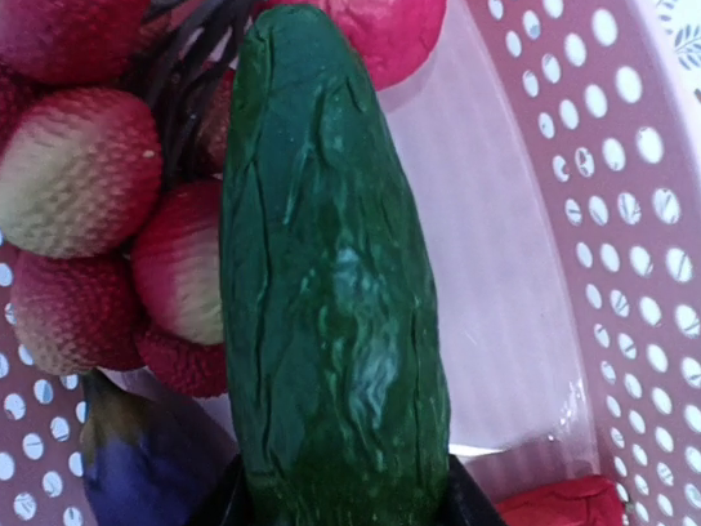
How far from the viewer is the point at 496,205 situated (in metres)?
0.152

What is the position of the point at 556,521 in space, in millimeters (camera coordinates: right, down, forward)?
(74, 93, 128)

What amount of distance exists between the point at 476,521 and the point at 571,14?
0.383ft

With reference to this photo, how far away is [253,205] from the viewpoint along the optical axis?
6.6 centimetres

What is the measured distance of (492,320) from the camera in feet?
0.512

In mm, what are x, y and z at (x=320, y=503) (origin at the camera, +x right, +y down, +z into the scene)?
(-5, 39, 63)

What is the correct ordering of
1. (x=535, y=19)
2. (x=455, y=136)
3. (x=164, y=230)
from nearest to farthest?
(x=164, y=230) → (x=535, y=19) → (x=455, y=136)

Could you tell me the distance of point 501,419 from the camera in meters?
0.159

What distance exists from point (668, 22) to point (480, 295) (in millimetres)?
158

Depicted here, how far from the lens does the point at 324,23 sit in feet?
0.227

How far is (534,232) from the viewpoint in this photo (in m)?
0.153

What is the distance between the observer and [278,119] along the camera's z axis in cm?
6.5

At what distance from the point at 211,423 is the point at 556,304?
0.140 m

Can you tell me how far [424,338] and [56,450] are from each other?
137mm

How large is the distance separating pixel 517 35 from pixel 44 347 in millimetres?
161

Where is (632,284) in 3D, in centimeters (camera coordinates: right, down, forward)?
(8.1, 0.7, 10.9)

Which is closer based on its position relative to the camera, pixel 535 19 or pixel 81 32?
pixel 81 32

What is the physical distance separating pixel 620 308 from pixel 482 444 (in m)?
0.077

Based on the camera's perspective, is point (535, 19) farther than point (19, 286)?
Yes

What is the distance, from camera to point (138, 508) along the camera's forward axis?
111mm

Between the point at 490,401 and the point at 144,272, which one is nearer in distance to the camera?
the point at 144,272

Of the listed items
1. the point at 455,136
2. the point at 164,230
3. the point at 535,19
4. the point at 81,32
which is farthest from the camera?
the point at 455,136

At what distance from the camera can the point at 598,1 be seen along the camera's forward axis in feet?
0.260
